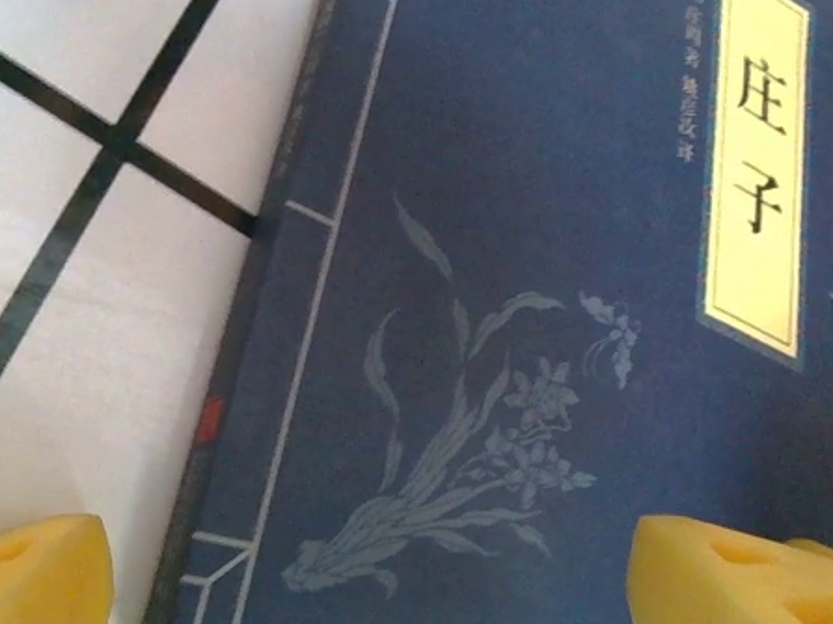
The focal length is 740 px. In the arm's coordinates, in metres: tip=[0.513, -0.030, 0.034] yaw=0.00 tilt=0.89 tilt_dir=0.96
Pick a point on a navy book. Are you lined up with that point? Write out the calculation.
Navy book: at (535, 315)
Where the gripper would land if it went straight down: (328, 542)
Offset right in the image ≈ 0.037 m
Offset up in the image ≈ 0.036 m
Image right, in the arm's axes = (cos(yaw), sin(yaw)) = (cos(0.00), sin(0.00)) = (1.000, 0.000)
Image up, in the arm's axes = (-sin(yaw), cos(yaw)) = (0.000, 1.000)
Move = offset right × image right + offset up × image up = 0.037 × (1.000, 0.000) + 0.036 × (0.000, 1.000) = (0.037, 0.036) m
Target = tip + move = (0.513, -0.030) + (0.037, 0.036) = (0.550, 0.006) m
Length of the move = √(0.037² + 0.036²) = 0.052 m
Lined up (within 0.02 m)? 0.052 ≥ 0.02, so no
